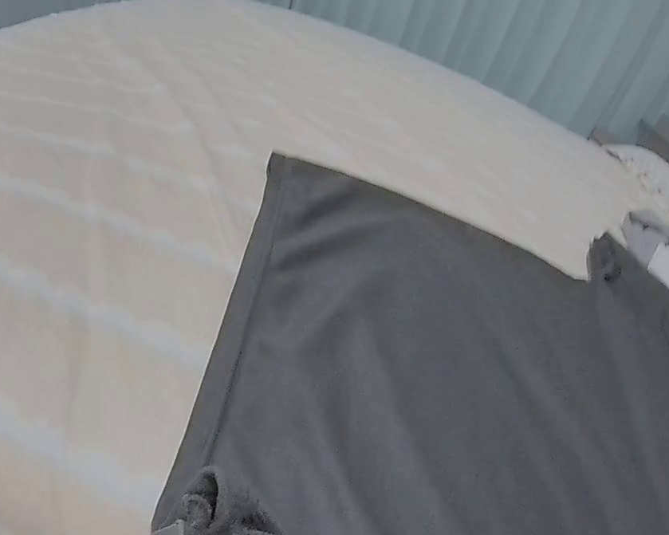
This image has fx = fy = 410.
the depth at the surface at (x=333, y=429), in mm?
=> Roughly 201 mm.
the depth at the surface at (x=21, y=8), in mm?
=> Roughly 1370 mm.
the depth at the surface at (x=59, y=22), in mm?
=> Roughly 568 mm.
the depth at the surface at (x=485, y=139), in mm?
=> Roughly 745 mm.
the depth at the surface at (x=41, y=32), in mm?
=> Roughly 514 mm.
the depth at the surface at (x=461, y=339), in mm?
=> Roughly 288 mm.
